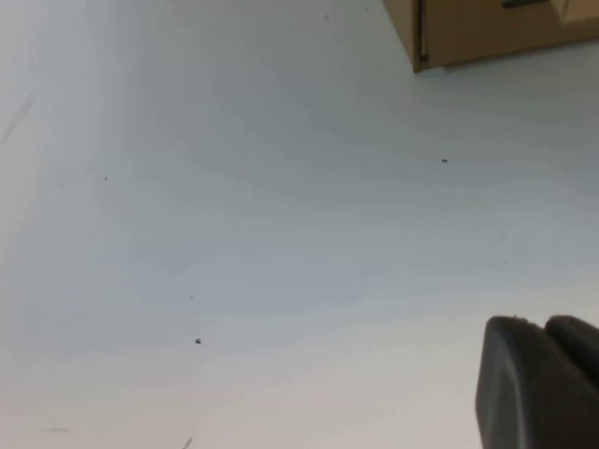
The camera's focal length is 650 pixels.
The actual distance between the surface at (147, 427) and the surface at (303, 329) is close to 7.9 centimetres.
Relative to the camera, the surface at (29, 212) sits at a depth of 37.8 centimetres.
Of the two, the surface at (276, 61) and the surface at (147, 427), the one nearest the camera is the surface at (147, 427).
